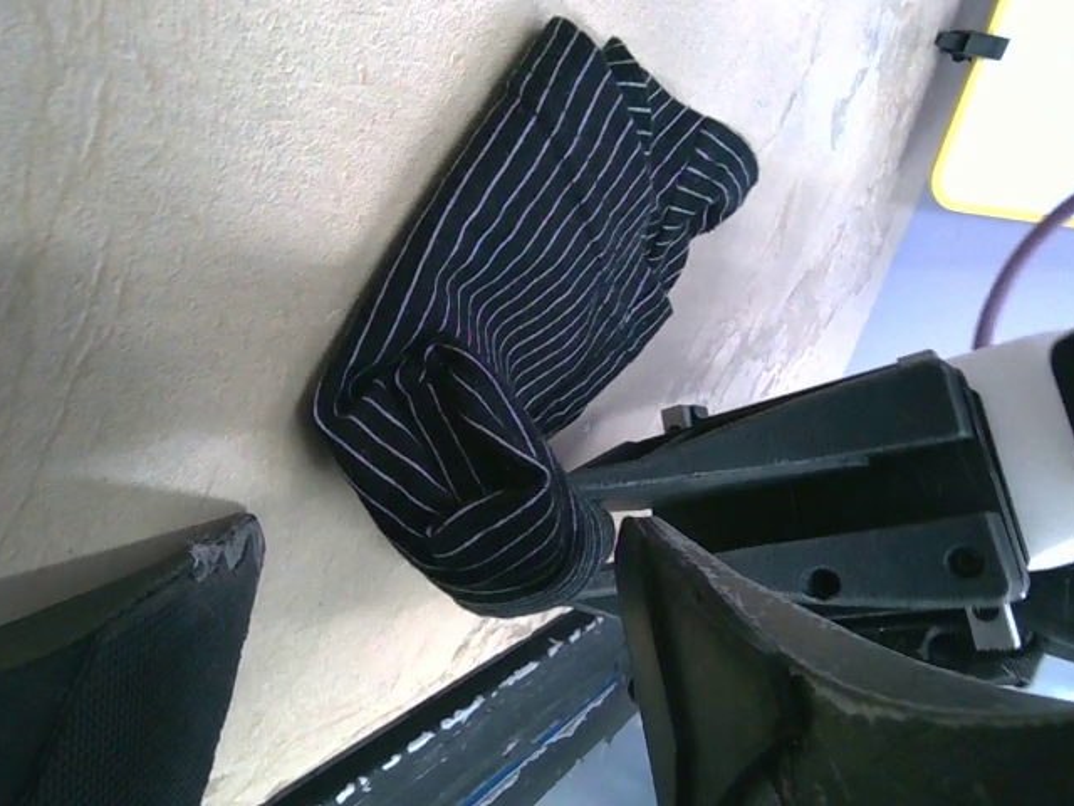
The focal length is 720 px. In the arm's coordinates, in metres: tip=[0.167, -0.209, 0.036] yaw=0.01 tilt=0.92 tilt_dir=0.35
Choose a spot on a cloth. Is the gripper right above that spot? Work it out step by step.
Cloth: pixel (517, 309)
Spot straight below the gripper: (452, 531)
Gap right in the image ≈ 0.051 m
Gap up in the image ≈ 0.025 m
Image right, in the arm's axes = (cos(yaw), sin(yaw)) = (cos(0.01), sin(0.01)) = (1.000, 0.010)
Image up, in the arm's axes = (-sin(yaw), cos(yaw)) = (-0.010, 1.000)
Move = gap right · image right + gap up · image up = 0.051 · (1.000, 0.010) + 0.025 · (-0.010, 1.000) = (0.051, 0.026) m
New position = tip + move = (0.167, -0.209) + (0.051, 0.026) = (0.218, -0.183) m
Length of the move = √(0.051² + 0.026²) = 0.057 m
Lined up (within 0.02 m)? 0.057 ≥ 0.02, so no
